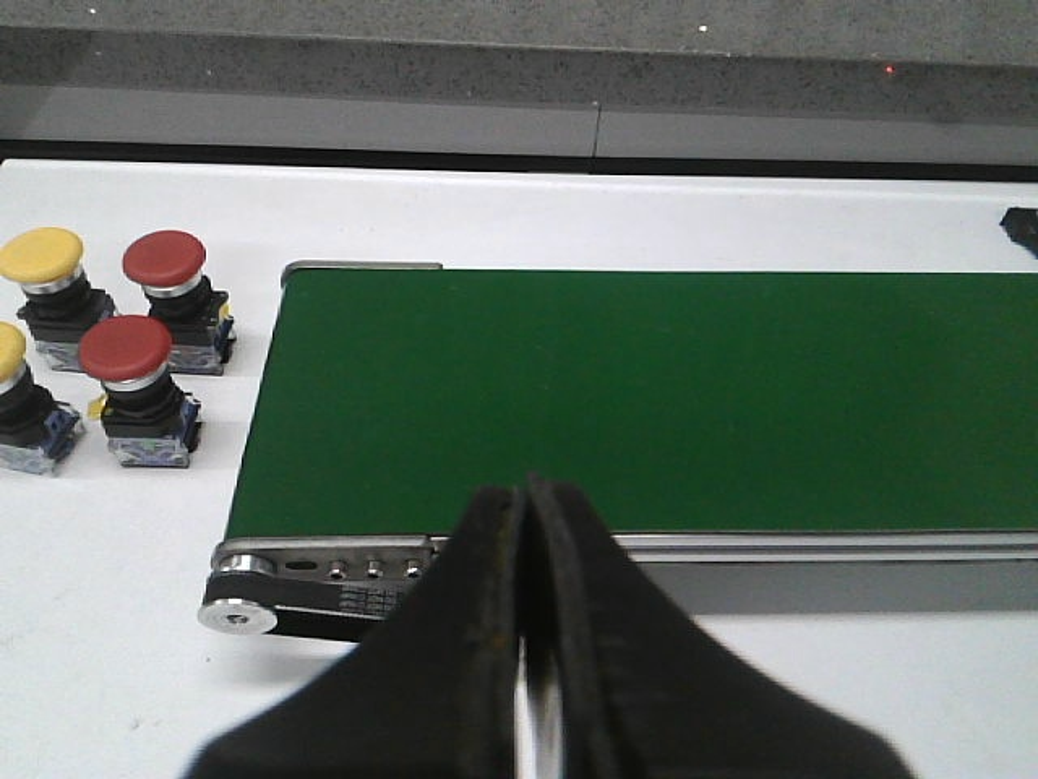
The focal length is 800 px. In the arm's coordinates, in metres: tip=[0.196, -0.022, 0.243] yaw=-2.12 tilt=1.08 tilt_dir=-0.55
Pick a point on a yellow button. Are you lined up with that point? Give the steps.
Yellow button: at (41, 255)
Where the gripper would land, going straight down: below the image
Error right in the image ≈ -0.223 m
Error up in the image ≈ 0.236 m
Image right, in the arm's axes = (cos(yaw), sin(yaw)) = (cos(-2.12), sin(-2.12)) = (-0.522, -0.853)
Image up, in the arm's axes = (-sin(yaw), cos(yaw)) = (0.853, -0.522)
Move = error right × image right + error up × image up = -0.223 × (-0.522, -0.853) + 0.236 × (0.853, -0.522) = (0.318, 0.067) m
Goal = tip + move = (0.196, -0.022) + (0.318, 0.067) = (0.514, 0.045) m
Distance to move = √(0.318² + 0.067²) = 0.325 m
Lined up (within 0.02 m)? 0.325 ≥ 0.02, so no
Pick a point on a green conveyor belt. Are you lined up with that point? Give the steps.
Green conveyor belt: at (707, 401)
Where the gripper would land, going straight down: below the image
Error right in the image ≈ 0.091 m
Error up in the image ≈ 0.169 m
Image right, in the arm's axes = (cos(yaw), sin(yaw)) = (cos(-2.12), sin(-2.12)) = (-0.522, -0.853)
Image up, in the arm's axes = (-sin(yaw), cos(yaw)) = (0.853, -0.522)
Move = error right × image right + error up × image up = 0.091 × (-0.522, -0.853) + 0.169 × (0.853, -0.522) = (0.097, -0.166) m
Goal = tip + move = (0.196, -0.022) + (0.097, -0.166) = (0.293, -0.188) m
Distance to move = √(0.097² + (-0.166)²) = 0.192 m
Lined up (within 0.02 m)? 0.192 ≥ 0.02, so no
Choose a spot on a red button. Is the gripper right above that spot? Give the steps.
Red button: at (124, 348)
Where the gripper would land, going straight down: below the image
Error right in the image ≈ -0.165 m
Error up in the image ≈ 0.179 m
Image right, in the arm's axes = (cos(yaw), sin(yaw)) = (cos(-2.12), sin(-2.12)) = (-0.522, -0.853)
Image up, in the arm's axes = (-sin(yaw), cos(yaw)) = (0.853, -0.522)
Move = error right × image right + error up × image up = -0.165 × (-0.522, -0.853) + 0.179 × (0.853, -0.522) = (0.239, 0.047) m
Goal = tip + move = (0.196, -0.022) + (0.239, 0.047) = (0.435, 0.025) m
Distance to move = √(0.239² + 0.047²) = 0.244 m
Lined up (within 0.02 m)? 0.244 ≥ 0.02, so no
